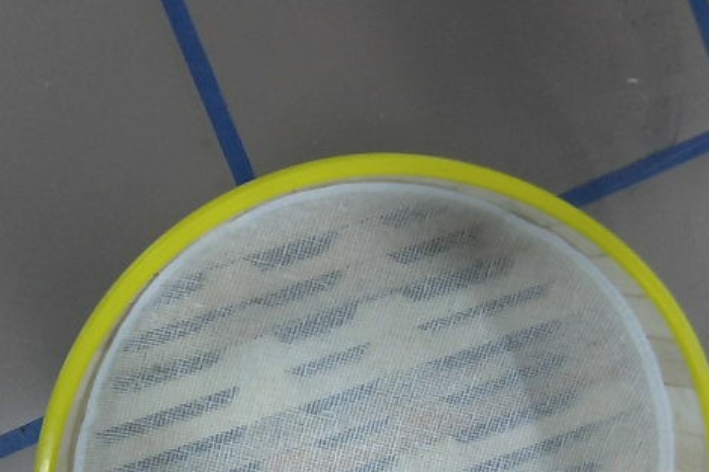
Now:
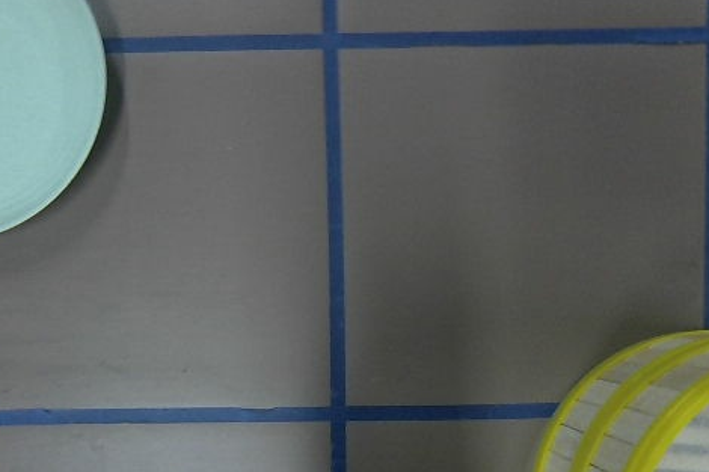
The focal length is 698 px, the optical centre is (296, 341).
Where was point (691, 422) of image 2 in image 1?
[161, 376]
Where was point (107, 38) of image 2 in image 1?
out of view
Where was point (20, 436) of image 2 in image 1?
out of view
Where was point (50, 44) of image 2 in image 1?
out of view
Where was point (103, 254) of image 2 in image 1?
out of view
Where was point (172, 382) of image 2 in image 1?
out of view
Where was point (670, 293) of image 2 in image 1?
[192, 191]
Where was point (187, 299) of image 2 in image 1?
out of view
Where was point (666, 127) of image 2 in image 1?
out of view
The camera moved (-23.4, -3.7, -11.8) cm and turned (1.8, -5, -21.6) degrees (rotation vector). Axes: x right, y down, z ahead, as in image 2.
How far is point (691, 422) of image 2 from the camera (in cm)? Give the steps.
Same point in image 1: (161, 376)
Lens distortion: small
With the camera's turn undone = (161, 376) rotated by (-1.8, 5, 21.6) degrees = (214, 357)
Parallax in x = 214 − 691 = -477 px
Pixels from centre = 214 − 296 = -82 px
Depth = (focal length × move right − pixels from centre × move ahead) / parallax = (698 × (-23.4) − (-82) × (-11.8)) / (-477) = (-16333.2 − 967.6) / (-477) = -17300.8 / (-477) = 36.3 cm
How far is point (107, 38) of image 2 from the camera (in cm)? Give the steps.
Same point in image 1: out of view, so can't triangulate
Depth ≈ 44.5 cm
